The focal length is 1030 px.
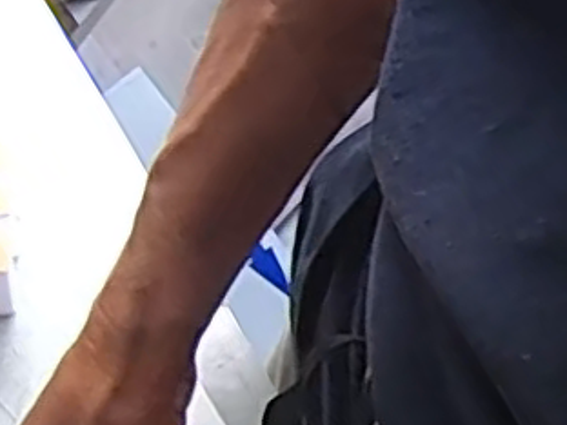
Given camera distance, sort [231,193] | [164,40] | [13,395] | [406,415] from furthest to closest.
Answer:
[164,40] > [13,395] > [231,193] > [406,415]

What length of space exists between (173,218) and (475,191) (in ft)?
0.392

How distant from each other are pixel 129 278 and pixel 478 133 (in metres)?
0.132

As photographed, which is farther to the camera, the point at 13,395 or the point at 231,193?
the point at 13,395

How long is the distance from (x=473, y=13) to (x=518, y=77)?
0.088 ft

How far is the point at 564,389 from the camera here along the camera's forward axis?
23.5cm

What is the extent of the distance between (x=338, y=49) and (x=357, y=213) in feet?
0.209

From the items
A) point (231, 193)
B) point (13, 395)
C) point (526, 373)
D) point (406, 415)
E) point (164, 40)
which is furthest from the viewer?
point (164, 40)

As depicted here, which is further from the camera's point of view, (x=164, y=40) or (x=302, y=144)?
(x=164, y=40)

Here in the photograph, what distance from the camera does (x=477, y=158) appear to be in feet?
0.895

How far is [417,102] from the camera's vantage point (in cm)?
29.0

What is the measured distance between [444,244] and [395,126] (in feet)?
0.144

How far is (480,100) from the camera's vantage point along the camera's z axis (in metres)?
0.280

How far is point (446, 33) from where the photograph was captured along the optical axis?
29.5cm

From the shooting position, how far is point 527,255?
249 millimetres

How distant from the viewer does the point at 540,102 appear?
0.269 metres

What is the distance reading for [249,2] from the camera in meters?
0.357

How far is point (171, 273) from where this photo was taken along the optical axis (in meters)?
0.348

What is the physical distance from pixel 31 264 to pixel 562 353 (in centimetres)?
31.2

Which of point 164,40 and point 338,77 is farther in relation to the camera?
point 164,40

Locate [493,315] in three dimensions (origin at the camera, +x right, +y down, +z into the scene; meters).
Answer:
(0.049, 0.024, 0.246)

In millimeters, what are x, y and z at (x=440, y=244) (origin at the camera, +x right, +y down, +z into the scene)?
(39, 8, 262)

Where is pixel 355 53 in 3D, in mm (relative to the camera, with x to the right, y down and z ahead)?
(25, -56, 364)
